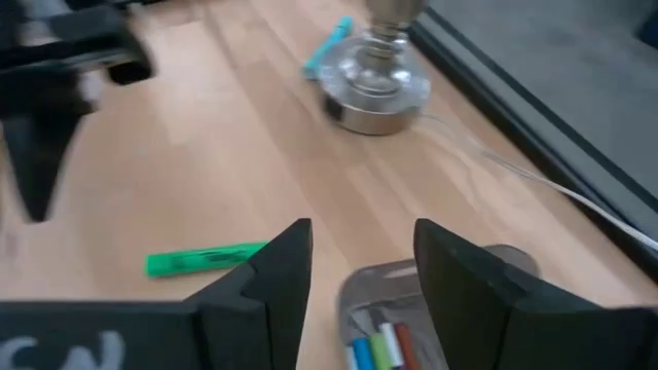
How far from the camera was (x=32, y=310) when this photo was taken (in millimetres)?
36

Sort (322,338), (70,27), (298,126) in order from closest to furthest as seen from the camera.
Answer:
(70,27)
(322,338)
(298,126)

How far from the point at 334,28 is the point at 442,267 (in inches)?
17.64

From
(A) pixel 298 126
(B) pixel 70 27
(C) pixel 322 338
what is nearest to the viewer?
(B) pixel 70 27

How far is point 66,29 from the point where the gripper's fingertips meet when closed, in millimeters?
183

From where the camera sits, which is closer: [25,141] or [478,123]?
[25,141]

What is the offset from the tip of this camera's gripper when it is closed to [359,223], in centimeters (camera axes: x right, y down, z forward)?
(2.0, 1.7, 20.9)

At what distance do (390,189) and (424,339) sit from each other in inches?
5.56

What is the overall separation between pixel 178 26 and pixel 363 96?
0.881 ft

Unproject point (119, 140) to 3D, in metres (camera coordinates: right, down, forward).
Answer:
(-0.208, -0.045, 0.333)

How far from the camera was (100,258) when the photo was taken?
273mm

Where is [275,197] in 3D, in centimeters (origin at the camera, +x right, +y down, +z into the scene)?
(-5.0, 1.2, 32.1)

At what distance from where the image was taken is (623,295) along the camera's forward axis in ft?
1.022

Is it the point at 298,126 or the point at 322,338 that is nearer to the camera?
the point at 322,338

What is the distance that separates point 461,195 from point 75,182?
0.373 metres

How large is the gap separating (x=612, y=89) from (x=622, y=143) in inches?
14.88

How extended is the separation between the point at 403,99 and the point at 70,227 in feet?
1.107

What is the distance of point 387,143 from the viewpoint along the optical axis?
0.372 metres

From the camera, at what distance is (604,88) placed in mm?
1782

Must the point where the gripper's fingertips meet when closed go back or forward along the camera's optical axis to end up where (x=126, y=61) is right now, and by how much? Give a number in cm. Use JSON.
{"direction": "forward", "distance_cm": 8.3}

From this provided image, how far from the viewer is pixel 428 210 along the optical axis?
1.097 ft

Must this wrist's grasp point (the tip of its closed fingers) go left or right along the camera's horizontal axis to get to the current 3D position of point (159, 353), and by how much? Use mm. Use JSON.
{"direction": "left", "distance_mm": 29}

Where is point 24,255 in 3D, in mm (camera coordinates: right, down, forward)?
(-244, 56, 267)

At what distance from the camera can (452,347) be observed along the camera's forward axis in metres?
0.081

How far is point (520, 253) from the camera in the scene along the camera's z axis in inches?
9.50

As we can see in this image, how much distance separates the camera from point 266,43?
0.434 m

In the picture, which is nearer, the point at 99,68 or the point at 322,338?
the point at 99,68
